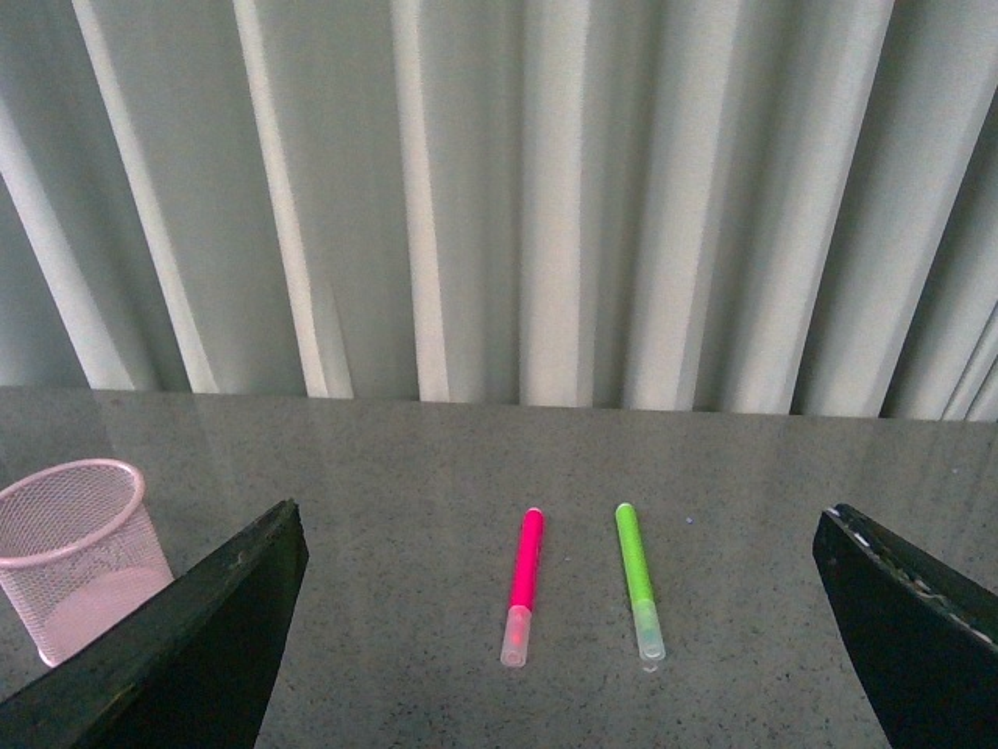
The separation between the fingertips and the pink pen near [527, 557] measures 0.358 m.
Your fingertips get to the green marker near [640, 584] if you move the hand 0.087 m to the right, 0.261 m down and 0.221 m forward.
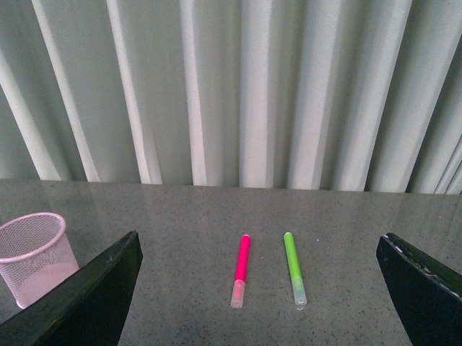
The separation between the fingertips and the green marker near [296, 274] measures 0.348 m.
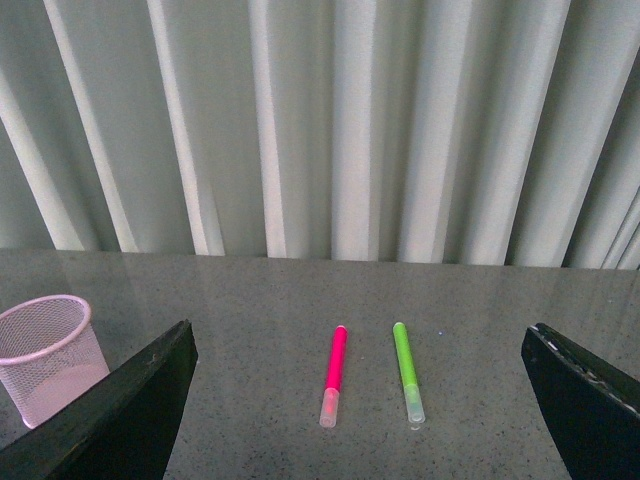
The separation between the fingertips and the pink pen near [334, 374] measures 0.342 m.
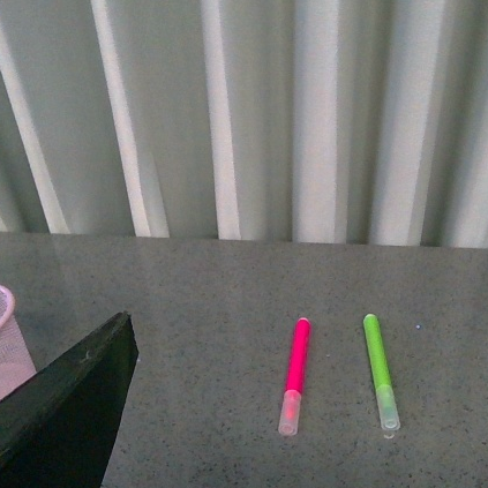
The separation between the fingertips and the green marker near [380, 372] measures 0.355 m.
